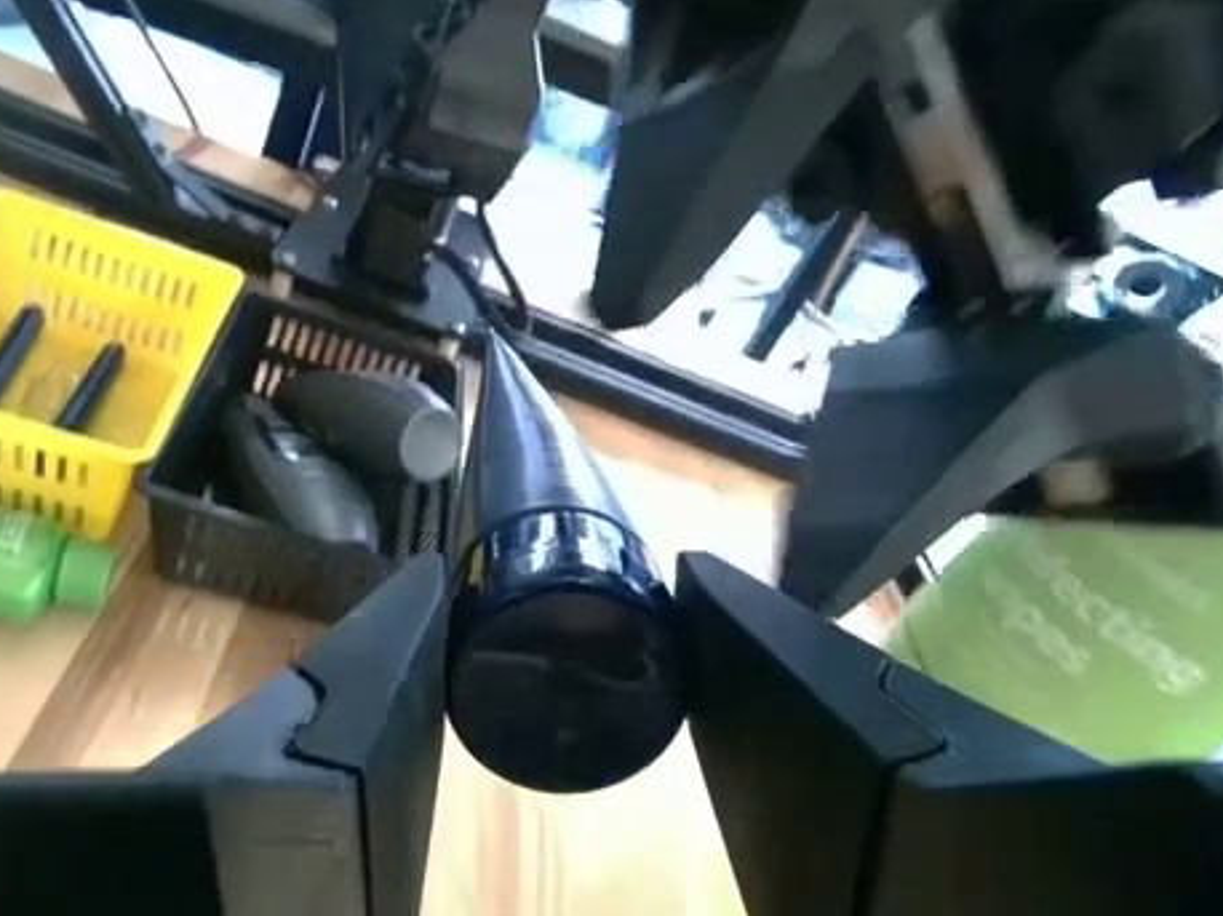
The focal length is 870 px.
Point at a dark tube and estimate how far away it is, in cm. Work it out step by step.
Position in the image: (543, 532)
Opposite edges: (467, 556), (658, 577)
Span in the image = √((658 − 467)² + (577 − 556)²) = 192 px
Actual span ≈ 2.2 cm
Depth = focal length × actual span ÷ span in the image = 870 × 2.2 ÷ 192 = 10.0 cm
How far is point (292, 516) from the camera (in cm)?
31.6
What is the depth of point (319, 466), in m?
0.338
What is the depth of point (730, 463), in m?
0.577
